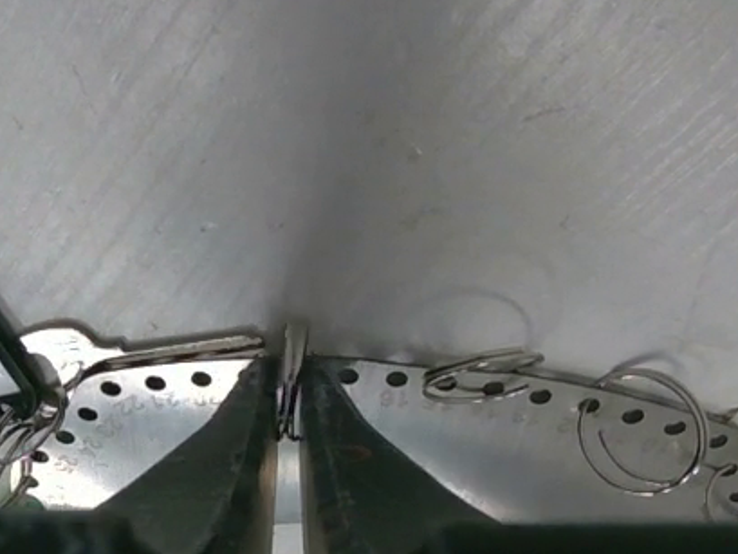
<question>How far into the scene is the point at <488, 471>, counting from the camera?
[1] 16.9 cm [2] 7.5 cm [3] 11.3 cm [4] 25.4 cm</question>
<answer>1</answer>
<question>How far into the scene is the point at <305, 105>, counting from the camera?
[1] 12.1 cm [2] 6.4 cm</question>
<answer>1</answer>
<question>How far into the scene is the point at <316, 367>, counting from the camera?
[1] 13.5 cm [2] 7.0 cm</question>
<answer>1</answer>
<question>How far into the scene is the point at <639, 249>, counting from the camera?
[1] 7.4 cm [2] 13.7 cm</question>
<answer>2</answer>
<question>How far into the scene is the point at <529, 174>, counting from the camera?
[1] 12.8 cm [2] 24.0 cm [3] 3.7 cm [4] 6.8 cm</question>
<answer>1</answer>
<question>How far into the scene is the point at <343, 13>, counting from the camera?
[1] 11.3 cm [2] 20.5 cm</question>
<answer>1</answer>
